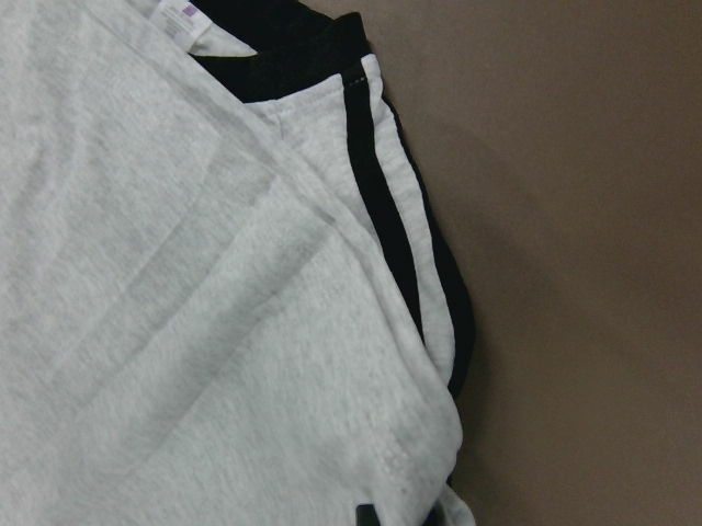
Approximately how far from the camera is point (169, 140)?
0.233 m

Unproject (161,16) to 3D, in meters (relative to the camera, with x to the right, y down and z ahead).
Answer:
(-0.088, -0.113, 0.233)

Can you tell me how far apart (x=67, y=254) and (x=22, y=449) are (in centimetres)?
10.0

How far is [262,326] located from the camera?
22.3cm

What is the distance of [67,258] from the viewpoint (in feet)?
0.796

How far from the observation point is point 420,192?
0.209m

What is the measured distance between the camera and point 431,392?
18.3 cm

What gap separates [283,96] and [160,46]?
0.064 m

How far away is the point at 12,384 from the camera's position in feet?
0.817

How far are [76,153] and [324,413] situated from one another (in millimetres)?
169

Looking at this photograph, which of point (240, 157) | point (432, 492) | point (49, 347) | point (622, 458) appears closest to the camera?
point (432, 492)

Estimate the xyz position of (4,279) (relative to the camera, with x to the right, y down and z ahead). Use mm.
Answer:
(-171, 9, 249)

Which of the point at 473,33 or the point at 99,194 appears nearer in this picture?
the point at 473,33

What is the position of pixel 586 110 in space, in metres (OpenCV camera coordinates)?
(0.092, -0.060, 0.199)

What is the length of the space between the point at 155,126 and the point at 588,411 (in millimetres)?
222

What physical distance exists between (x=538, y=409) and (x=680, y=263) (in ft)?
0.254

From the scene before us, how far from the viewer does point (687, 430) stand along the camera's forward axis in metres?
0.189

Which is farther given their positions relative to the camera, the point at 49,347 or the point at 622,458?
the point at 49,347

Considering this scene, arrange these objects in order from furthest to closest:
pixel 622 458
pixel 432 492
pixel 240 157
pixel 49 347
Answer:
pixel 49 347 > pixel 240 157 > pixel 622 458 > pixel 432 492

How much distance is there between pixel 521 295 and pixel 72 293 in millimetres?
205

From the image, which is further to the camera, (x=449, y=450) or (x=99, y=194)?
(x=99, y=194)

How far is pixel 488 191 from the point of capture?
20.6cm

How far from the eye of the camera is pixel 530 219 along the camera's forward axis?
0.202 m
